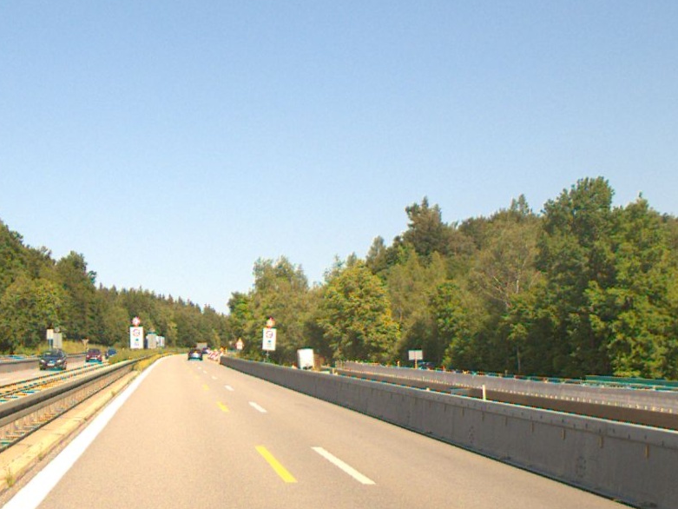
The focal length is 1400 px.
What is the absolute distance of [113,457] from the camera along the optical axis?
721 inches

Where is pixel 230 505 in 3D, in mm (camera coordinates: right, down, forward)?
(-1022, 2268, 13128)

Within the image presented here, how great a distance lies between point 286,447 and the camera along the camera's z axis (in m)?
21.0

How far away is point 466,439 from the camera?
23117 mm

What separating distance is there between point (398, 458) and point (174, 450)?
3.28 meters

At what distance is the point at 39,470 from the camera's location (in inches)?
637

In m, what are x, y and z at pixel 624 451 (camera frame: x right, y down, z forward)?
(3.03, 2.01, 15.21)

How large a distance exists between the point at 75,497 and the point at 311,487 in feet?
9.10

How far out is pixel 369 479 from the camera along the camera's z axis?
53.5 ft

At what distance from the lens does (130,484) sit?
14889 mm

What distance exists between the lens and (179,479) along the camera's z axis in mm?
15705

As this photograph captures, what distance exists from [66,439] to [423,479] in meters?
7.46

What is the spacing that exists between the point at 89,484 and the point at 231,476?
2113 millimetres

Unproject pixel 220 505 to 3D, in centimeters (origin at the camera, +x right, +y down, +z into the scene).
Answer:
(-112, 227, 1310)

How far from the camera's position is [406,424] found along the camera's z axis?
27.6 metres

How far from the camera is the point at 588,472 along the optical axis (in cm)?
1648
